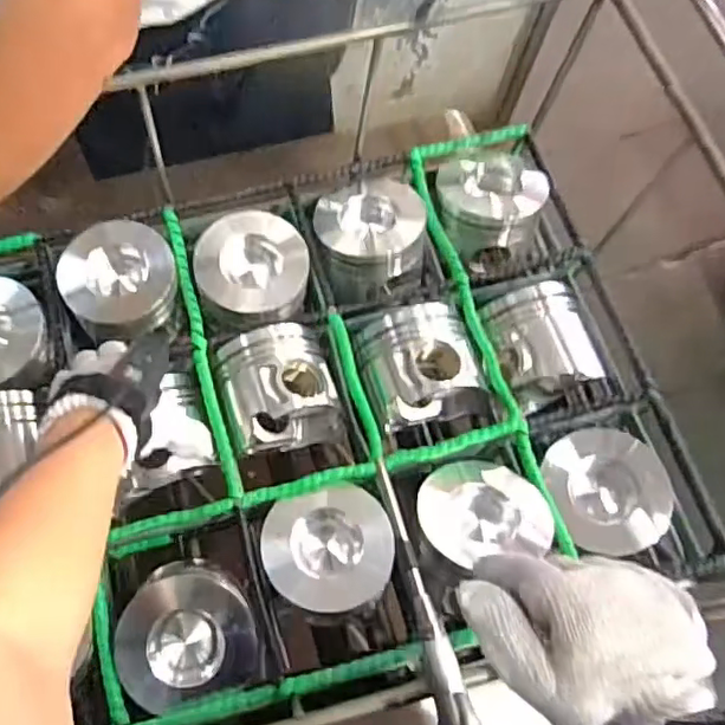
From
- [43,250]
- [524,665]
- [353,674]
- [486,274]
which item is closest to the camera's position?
[524,665]

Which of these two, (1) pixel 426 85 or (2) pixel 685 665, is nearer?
(2) pixel 685 665

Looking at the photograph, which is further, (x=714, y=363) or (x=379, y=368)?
(x=714, y=363)

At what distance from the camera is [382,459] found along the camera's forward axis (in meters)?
0.602

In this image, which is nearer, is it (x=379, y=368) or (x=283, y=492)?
(x=283, y=492)

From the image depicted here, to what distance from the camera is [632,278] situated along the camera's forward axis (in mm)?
1689

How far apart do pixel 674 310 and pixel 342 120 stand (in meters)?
0.858

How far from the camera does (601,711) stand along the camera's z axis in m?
0.360

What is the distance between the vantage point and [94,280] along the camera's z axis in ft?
2.064

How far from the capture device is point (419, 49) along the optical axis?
136.8cm

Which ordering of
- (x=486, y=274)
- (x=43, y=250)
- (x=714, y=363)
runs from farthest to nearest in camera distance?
(x=714, y=363)
(x=486, y=274)
(x=43, y=250)

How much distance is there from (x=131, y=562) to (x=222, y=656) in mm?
162

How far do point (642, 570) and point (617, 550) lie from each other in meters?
0.222

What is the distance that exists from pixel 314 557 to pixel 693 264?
4.307 ft

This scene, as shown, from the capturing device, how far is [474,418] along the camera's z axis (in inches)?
28.26

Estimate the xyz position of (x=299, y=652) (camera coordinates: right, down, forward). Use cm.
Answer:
(-6.8, 30.8, 70.2)

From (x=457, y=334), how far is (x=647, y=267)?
115.6 centimetres

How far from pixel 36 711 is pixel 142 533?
272 mm

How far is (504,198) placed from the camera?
2.397ft

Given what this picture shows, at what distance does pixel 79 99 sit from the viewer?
0.432m

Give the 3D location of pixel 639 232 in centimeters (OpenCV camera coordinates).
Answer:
(61.4, -29.1, 163.4)

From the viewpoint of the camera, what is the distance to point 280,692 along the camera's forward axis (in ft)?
1.684

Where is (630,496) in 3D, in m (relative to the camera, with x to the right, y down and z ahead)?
(0.236, 0.121, 0.634)
